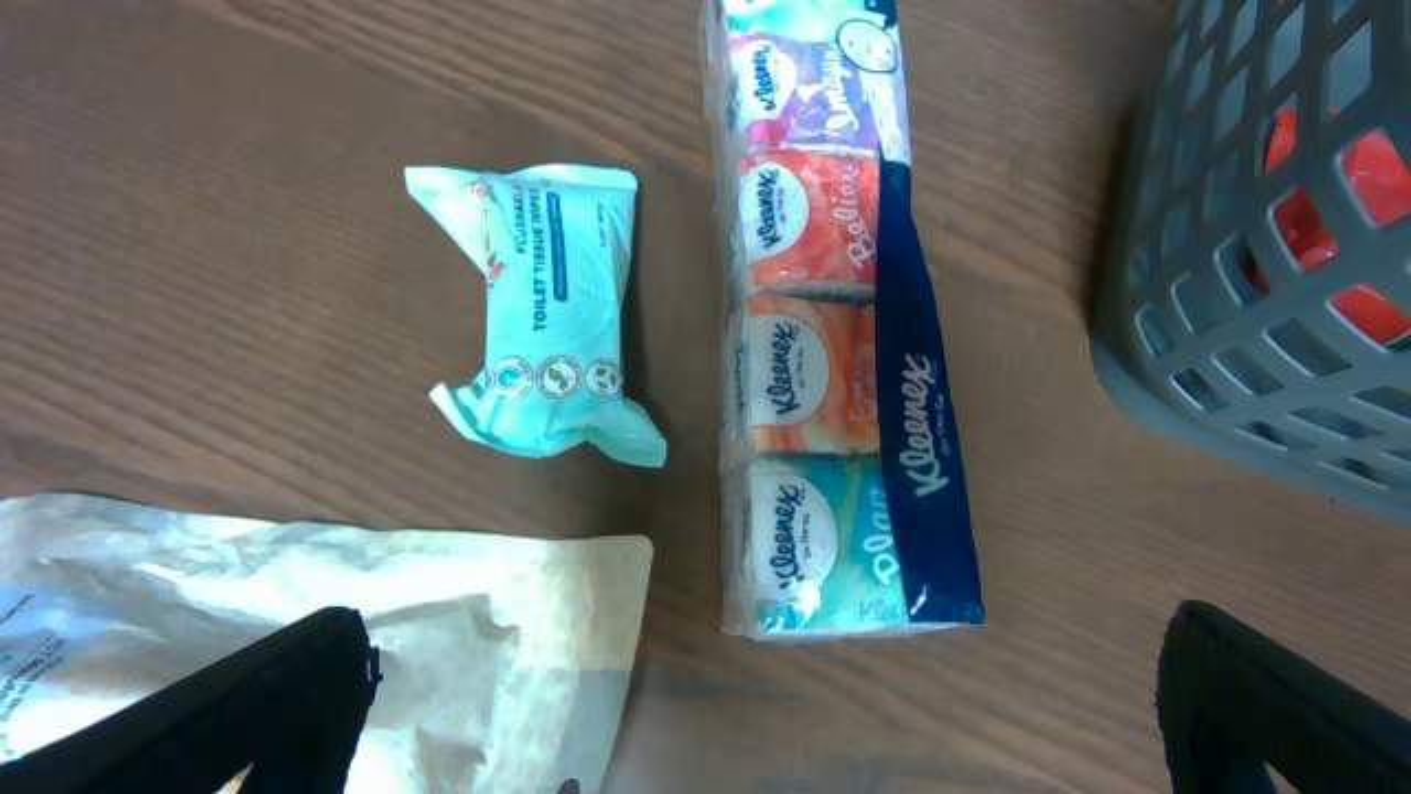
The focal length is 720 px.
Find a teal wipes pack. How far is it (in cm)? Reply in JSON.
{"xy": [536, 221], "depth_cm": 24.8}
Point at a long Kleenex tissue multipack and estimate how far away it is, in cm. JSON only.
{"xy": [849, 543], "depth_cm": 20.8}
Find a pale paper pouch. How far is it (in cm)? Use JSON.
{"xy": [144, 587], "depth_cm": 22.5}
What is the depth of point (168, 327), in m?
0.27
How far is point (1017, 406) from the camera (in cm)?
29.1
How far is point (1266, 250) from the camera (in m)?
0.18
